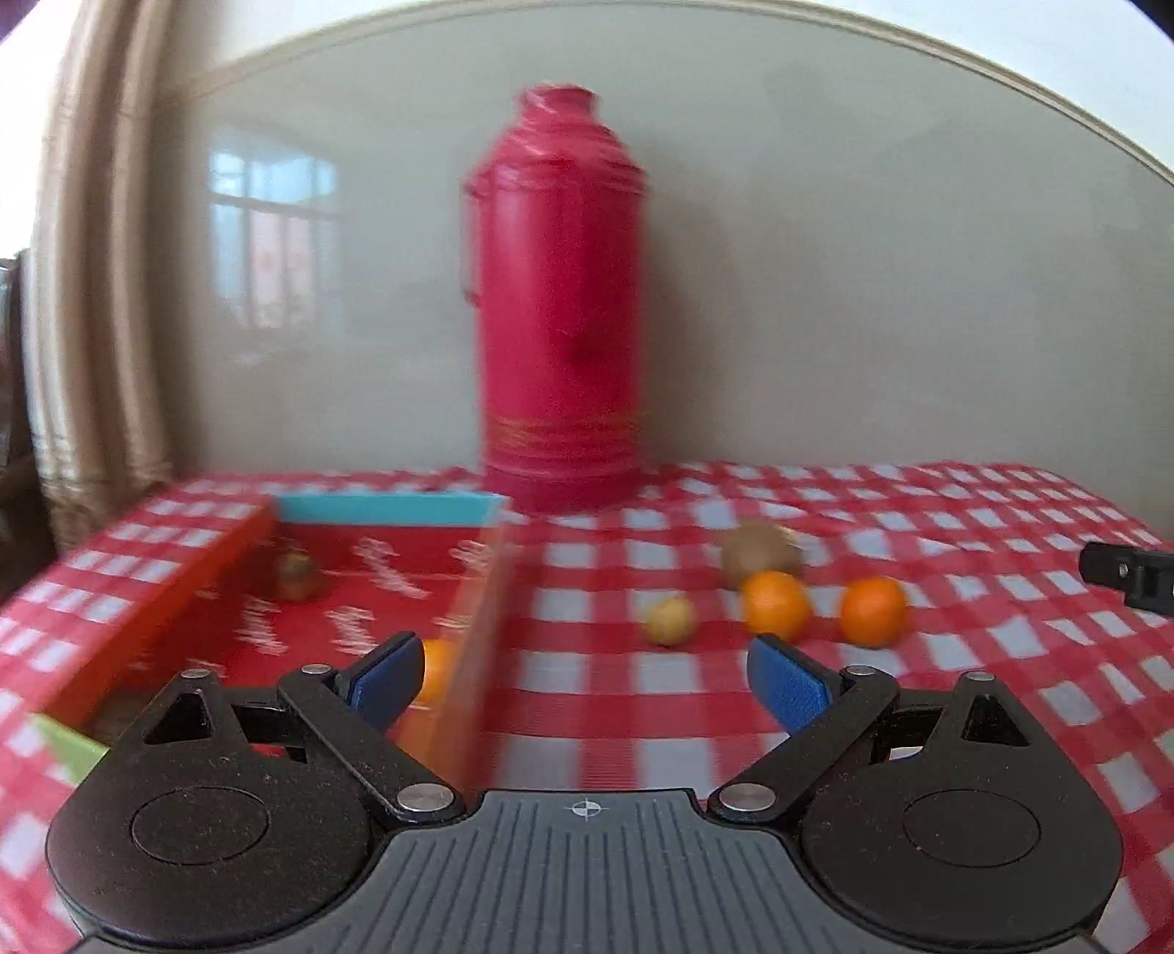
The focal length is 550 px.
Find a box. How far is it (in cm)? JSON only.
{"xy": [367, 588], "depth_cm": 32.5}
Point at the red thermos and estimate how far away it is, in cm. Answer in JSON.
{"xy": [562, 308], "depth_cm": 37.6}
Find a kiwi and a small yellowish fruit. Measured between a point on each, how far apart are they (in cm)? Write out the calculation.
Kiwi: pixel (760, 555), depth ≈ 30.3 cm
Small yellowish fruit: pixel (670, 621), depth ≈ 27.0 cm
Difference across the image ≈ 6.5 cm
Depth difference = 30.3 - 27.0 = 3.3 cm
Straight-line distance = √(difference across the image² + depth difference²) = √(6.5² + 3.3²) = 7.3 cm
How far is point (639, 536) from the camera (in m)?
0.401
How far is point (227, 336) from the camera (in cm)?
53.6
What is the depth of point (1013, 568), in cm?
32.7
